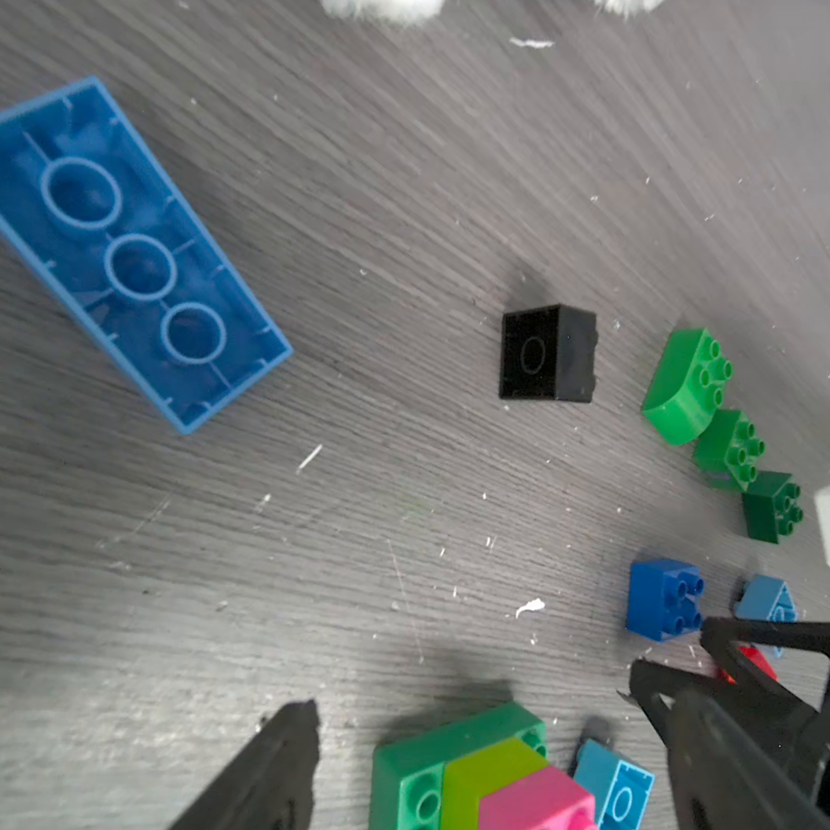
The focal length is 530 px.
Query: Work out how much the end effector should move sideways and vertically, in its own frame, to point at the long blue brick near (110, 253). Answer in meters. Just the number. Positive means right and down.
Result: -0.078, -0.070
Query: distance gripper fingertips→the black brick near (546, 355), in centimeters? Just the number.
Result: 12.2
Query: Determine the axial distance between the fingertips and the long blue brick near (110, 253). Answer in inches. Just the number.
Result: 2.0
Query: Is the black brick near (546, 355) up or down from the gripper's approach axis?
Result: up
